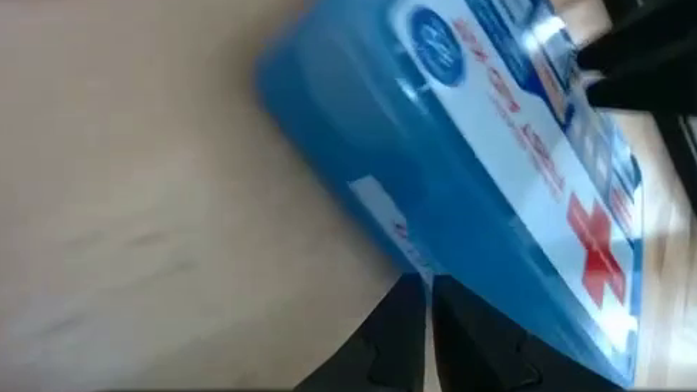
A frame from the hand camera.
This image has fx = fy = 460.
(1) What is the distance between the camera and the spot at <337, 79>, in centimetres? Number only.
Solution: 11.6
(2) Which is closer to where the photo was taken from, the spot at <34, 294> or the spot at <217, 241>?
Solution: spot at <34, 294>
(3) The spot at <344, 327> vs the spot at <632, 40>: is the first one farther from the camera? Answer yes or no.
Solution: no
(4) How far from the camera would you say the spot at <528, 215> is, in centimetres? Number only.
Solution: 13.2
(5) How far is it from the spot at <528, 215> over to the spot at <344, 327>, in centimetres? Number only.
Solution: 6.2
